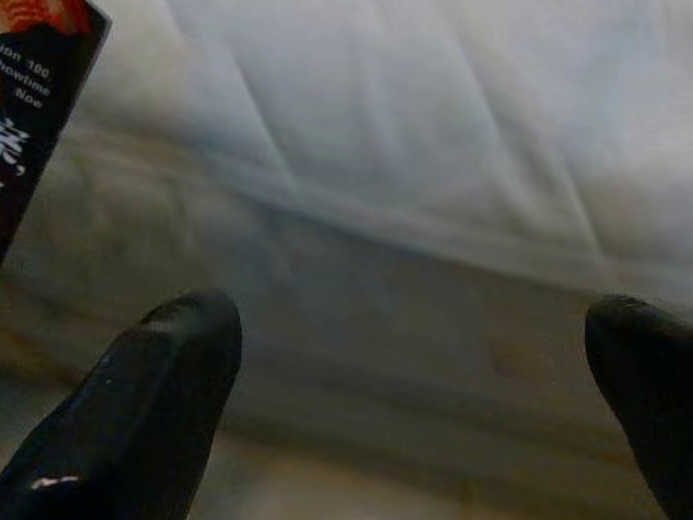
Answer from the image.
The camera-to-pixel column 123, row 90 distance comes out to eleven inches.
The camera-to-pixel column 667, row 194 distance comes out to nine inches.
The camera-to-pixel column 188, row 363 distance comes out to three inches.
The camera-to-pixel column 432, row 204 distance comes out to ten inches.
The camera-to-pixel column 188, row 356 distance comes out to three inches.
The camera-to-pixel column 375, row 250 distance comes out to eleven inches.
